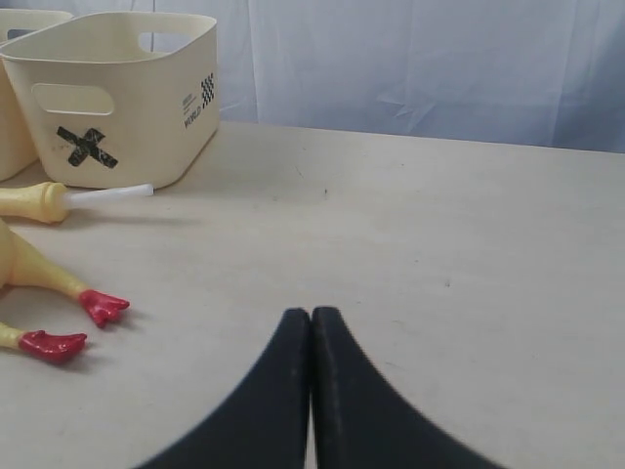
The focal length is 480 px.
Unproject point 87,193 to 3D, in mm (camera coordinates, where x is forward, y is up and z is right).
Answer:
(464, 19, -215)

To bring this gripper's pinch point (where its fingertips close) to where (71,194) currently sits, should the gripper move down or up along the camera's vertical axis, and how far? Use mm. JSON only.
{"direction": "up", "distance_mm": 50}

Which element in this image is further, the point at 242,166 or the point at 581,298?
the point at 242,166

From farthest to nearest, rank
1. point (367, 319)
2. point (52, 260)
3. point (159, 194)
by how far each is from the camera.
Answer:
point (159, 194), point (52, 260), point (367, 319)

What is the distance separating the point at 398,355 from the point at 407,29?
0.516 metres

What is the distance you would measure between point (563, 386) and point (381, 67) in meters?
0.536

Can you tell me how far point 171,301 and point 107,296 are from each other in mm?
47

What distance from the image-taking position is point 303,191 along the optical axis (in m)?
0.529

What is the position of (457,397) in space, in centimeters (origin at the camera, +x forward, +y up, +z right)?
(31.1, -11.8, 9.4)

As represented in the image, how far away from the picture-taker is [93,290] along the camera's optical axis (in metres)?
0.375

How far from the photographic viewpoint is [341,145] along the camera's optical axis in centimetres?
62.6

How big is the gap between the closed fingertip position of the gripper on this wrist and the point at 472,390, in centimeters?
23.7

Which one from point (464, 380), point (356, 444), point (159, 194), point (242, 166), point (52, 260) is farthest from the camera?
point (242, 166)

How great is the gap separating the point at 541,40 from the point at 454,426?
56.6cm

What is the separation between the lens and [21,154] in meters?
0.554

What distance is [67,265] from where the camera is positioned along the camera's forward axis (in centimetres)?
41.9

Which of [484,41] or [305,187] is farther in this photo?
[484,41]

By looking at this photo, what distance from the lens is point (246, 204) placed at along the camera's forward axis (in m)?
0.504

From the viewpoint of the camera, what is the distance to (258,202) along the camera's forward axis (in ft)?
1.665

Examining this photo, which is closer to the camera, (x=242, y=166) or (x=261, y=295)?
(x=261, y=295)

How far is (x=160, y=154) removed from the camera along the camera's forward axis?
50.6 centimetres

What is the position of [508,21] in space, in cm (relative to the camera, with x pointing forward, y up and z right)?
(66.1, 26.0, 26.8)

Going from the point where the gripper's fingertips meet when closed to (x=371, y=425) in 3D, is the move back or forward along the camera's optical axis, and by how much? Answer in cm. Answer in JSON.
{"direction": "back", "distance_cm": 5.1}

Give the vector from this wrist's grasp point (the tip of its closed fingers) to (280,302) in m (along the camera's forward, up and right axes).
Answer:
(0.263, -0.039, -0.024)

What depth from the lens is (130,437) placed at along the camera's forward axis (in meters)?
0.287

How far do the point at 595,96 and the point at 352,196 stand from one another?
41.5 cm

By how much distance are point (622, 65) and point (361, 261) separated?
19.63 inches
